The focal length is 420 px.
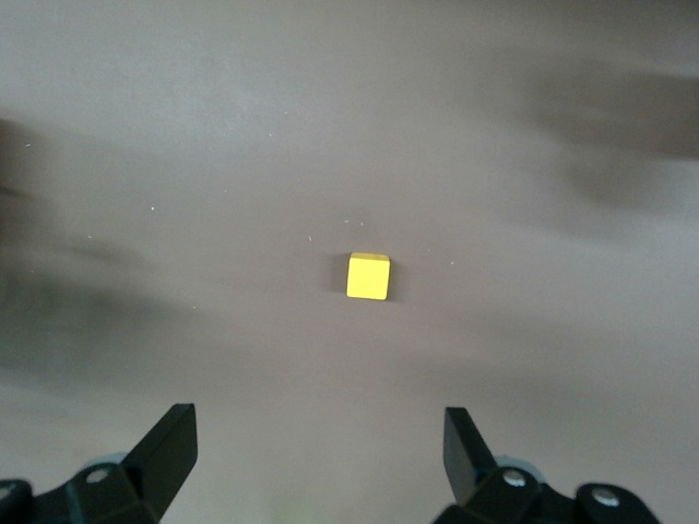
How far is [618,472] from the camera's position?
0.600 metres

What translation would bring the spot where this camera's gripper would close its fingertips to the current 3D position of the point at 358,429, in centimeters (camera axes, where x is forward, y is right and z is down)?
(45.0, 2.0, 18.2)

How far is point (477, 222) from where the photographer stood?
0.551 metres

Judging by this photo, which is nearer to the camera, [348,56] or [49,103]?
[348,56]

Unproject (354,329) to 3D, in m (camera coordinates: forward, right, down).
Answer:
(0.588, 0.003, 0.091)

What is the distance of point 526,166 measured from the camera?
53.4cm

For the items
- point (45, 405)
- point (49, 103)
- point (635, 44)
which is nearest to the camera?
point (635, 44)

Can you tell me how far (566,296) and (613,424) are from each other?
0.201 metres

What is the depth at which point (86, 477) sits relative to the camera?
0.373ft

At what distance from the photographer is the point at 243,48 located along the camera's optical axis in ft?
1.740

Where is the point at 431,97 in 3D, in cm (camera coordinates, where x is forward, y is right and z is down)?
(52.7, 10.0, -20.8)

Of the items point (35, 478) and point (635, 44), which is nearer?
point (635, 44)

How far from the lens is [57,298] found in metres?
0.607

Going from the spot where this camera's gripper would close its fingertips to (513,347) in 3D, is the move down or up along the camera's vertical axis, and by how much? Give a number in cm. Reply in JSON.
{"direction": "down", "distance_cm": 5.6}

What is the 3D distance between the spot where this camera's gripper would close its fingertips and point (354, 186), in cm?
42.1

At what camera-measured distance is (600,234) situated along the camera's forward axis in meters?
0.544

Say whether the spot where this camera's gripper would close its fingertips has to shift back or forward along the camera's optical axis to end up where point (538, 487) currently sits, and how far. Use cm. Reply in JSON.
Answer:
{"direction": "back", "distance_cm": 6.5}

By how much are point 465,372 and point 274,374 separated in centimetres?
27.1

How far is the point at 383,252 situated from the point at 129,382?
424 mm

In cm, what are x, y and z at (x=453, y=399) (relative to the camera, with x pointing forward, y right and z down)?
(59.7, 14.4, 19.2)

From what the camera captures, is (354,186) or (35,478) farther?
(35,478)

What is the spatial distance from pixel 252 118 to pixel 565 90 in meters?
0.392

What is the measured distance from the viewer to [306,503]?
2.105 feet

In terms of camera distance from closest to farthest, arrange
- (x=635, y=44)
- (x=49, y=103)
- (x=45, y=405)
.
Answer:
1. (x=635, y=44)
2. (x=49, y=103)
3. (x=45, y=405)

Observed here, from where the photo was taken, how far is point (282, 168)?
1.819 feet

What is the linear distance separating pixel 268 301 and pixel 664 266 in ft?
1.733

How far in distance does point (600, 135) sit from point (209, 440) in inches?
26.96
